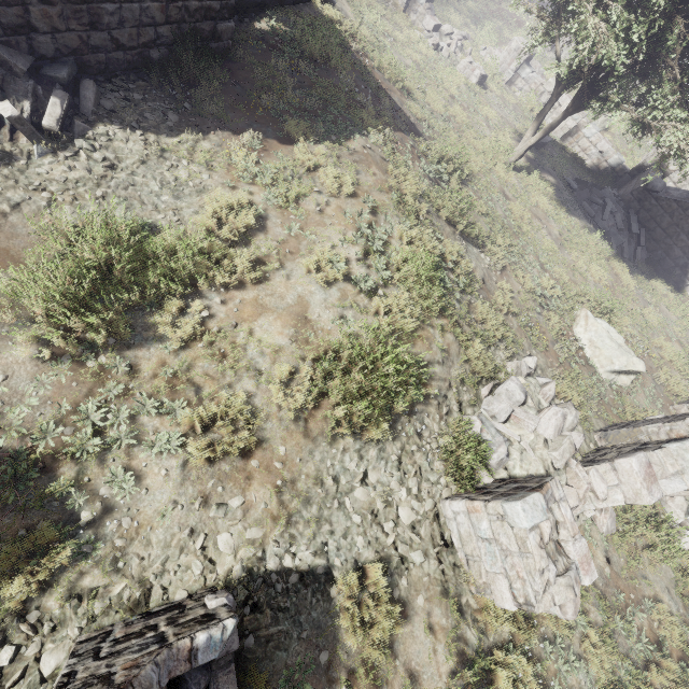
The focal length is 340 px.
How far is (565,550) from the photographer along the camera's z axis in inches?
191

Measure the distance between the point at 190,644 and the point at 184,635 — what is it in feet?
0.31

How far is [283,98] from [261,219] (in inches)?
170

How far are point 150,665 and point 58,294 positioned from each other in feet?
14.4

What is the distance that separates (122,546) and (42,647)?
92 centimetres

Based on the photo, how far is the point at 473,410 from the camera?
642cm

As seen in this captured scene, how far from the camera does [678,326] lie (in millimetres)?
14344

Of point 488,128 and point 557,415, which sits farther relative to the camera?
point 488,128

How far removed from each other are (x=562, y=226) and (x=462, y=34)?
15607mm

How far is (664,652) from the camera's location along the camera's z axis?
5805 mm

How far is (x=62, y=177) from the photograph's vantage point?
222 inches

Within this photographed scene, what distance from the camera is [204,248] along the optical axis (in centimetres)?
580

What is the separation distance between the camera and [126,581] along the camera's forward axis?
3635mm

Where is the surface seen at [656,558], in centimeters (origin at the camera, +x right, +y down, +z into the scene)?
(632, 433, 698)

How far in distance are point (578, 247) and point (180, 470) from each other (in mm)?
15795

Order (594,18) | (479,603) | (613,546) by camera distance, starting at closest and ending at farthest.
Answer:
(479,603) → (613,546) → (594,18)

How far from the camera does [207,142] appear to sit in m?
7.25

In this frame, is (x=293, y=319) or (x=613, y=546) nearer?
(x=293, y=319)

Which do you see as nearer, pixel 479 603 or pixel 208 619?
pixel 208 619

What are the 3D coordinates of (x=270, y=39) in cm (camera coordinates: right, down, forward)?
(-207, -858, 968)

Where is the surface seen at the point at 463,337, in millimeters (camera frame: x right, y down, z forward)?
(2320, -136, 6719)

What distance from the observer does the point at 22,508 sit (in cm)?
362

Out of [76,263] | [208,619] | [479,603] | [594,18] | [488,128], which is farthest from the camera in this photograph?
[488,128]
